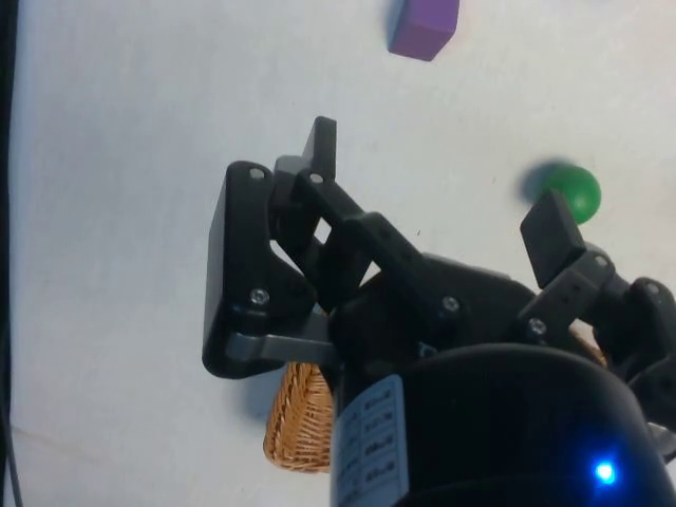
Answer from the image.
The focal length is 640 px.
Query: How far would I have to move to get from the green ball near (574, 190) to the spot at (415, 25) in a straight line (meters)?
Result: 0.164 meters
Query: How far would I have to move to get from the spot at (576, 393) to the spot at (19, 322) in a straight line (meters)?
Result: 0.516 meters
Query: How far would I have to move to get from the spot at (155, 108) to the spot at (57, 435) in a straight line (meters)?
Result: 0.364 meters
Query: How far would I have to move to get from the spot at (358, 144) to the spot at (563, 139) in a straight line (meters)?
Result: 0.145 meters
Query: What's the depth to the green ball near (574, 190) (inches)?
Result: 17.5 inches
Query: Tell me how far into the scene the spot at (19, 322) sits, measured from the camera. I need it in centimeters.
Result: 53.0 centimeters
